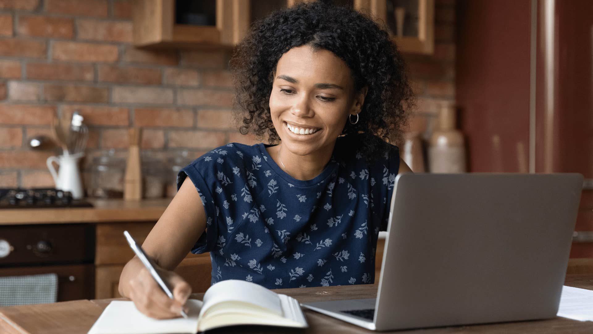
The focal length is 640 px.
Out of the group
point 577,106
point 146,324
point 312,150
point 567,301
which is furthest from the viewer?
point 577,106

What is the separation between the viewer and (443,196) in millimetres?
758

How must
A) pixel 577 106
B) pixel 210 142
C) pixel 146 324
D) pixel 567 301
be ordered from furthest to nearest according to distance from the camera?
pixel 210 142, pixel 577 106, pixel 567 301, pixel 146 324

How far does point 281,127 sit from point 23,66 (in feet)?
5.12

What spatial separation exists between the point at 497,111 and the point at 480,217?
2.23m

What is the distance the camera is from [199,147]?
282 cm

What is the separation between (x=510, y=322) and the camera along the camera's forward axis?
2.91ft

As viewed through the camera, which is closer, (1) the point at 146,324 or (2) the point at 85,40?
(1) the point at 146,324

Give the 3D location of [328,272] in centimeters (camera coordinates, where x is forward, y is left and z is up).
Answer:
(141, -7, -23)

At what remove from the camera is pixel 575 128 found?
2393mm

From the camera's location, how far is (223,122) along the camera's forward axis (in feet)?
9.35

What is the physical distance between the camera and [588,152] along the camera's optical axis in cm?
238

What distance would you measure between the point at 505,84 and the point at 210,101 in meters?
1.31

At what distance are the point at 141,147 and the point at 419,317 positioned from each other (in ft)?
6.89

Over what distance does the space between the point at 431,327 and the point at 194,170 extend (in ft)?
2.26

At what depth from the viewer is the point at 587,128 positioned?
237 cm

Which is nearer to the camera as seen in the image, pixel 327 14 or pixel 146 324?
pixel 146 324

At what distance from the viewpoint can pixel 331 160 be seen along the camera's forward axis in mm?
1533

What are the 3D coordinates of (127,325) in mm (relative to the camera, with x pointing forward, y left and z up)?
(775, 206, -193)

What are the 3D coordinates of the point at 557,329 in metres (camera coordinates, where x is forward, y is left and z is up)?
(0.86, -0.35, -0.22)

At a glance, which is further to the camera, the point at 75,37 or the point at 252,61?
the point at 75,37

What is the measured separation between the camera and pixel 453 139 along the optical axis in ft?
10.0

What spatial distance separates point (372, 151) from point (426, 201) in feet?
2.68
